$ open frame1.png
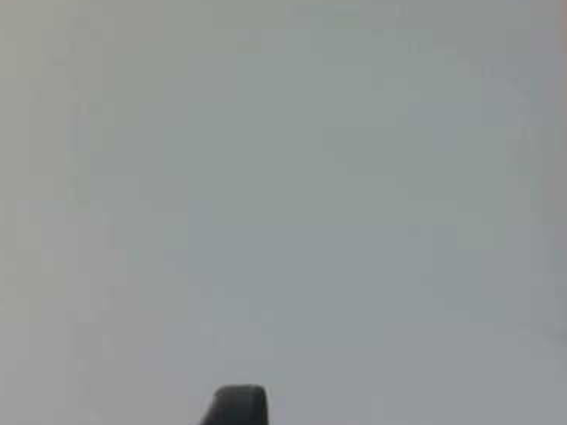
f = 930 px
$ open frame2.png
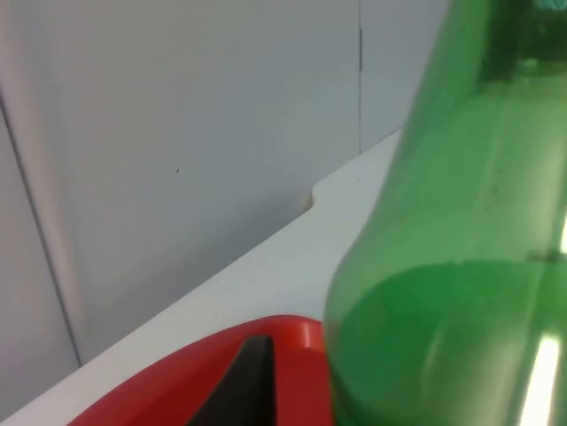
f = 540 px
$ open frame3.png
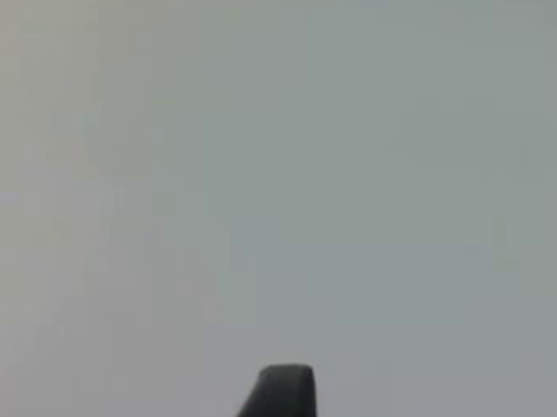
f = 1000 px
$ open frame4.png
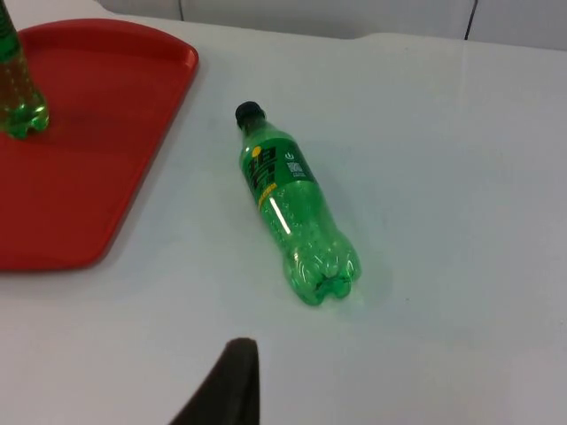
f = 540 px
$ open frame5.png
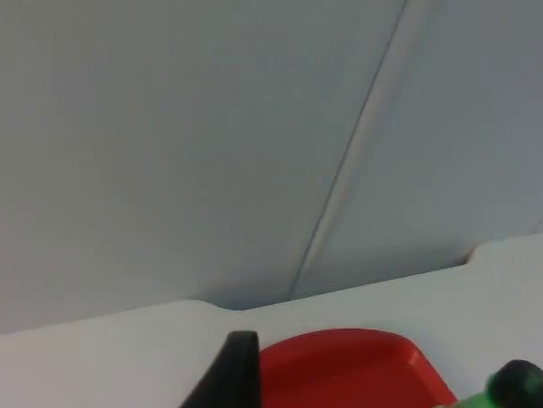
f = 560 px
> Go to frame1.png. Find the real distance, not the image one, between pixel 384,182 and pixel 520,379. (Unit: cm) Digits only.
13.2
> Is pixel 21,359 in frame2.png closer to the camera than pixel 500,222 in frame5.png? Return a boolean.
True
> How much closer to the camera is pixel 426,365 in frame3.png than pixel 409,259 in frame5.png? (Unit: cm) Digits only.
30.1
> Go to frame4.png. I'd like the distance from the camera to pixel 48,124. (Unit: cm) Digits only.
61.1
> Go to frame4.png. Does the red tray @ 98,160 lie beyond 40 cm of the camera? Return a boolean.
True
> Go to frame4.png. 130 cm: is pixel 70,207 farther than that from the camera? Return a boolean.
False
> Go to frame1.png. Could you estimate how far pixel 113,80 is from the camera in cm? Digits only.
56.5
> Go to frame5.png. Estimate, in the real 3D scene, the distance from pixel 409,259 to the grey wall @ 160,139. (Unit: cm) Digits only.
41.9
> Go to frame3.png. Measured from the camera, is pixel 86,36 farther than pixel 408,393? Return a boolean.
True
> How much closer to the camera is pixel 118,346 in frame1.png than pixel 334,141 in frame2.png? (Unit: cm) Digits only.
13.1
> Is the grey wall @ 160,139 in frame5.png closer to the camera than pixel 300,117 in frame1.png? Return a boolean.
True
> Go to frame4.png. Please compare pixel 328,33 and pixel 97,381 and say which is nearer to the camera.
pixel 97,381
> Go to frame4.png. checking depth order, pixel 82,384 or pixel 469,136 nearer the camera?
pixel 82,384
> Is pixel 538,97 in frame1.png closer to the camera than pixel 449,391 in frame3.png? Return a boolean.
False
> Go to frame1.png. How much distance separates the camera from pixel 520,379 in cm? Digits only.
43.3
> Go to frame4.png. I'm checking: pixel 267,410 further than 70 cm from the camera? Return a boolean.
False
